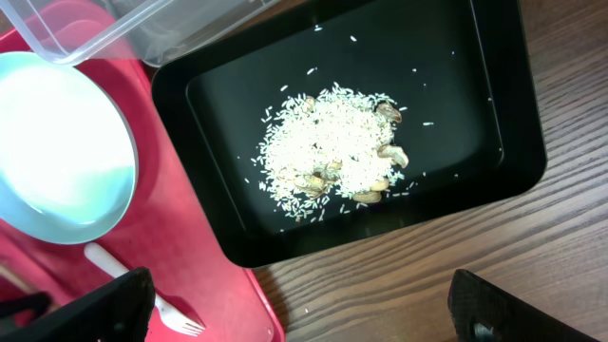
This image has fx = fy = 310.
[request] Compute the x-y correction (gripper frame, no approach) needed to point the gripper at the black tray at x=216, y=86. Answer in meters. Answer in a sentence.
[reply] In the gripper's frame, pointing the fingers straight at the black tray at x=216, y=86 calls for a shift of 0.077 meters to the left and 0.025 meters up.
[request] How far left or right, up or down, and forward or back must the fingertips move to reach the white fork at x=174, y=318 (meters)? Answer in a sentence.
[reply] Go 0.142 meters to the left, 0.220 meters down and 0.168 meters forward.
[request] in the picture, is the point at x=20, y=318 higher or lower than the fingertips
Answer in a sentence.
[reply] The point at x=20, y=318 is lower in the picture.
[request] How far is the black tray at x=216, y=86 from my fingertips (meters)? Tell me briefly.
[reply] My estimate: 0.222 meters.
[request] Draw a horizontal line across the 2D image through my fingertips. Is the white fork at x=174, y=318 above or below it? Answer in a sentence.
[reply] The white fork at x=174, y=318 appears below the fingertips in the 2D image.
